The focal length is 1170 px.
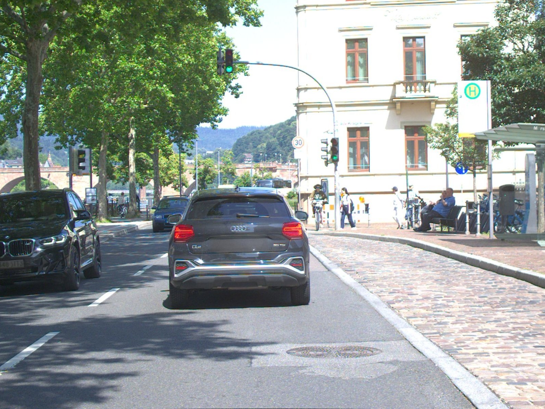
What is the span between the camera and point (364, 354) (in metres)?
10.5

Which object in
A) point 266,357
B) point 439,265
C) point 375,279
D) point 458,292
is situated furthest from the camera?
point 439,265

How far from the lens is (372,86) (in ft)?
180

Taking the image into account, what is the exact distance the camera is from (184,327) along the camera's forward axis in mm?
12806

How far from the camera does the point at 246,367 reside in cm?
967

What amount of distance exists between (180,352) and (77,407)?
2.65 m

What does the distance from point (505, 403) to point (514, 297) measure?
22.8 ft

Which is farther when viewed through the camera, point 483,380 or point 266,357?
point 266,357

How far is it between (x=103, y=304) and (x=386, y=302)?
390 centimetres

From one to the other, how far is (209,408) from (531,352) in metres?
3.28

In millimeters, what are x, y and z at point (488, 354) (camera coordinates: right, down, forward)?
(1836, 1267, 9933)

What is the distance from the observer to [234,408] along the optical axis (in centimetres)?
801

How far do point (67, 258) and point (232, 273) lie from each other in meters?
5.49

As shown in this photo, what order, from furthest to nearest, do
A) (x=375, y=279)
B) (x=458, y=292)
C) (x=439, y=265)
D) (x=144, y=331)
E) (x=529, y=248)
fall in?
(x=529, y=248)
(x=439, y=265)
(x=375, y=279)
(x=458, y=292)
(x=144, y=331)

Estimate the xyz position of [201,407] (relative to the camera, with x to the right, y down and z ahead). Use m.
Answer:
(-0.50, 1.40, 8.09)

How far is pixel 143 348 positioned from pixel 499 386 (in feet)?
13.0

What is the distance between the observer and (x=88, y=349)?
1128cm

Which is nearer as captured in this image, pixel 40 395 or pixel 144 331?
pixel 40 395

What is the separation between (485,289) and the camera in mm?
16040

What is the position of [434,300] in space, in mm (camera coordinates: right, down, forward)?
(2032, 1194, 14715)

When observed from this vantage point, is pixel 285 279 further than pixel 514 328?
Yes

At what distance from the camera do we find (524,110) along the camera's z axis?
2933 centimetres

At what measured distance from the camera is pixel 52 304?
16301mm
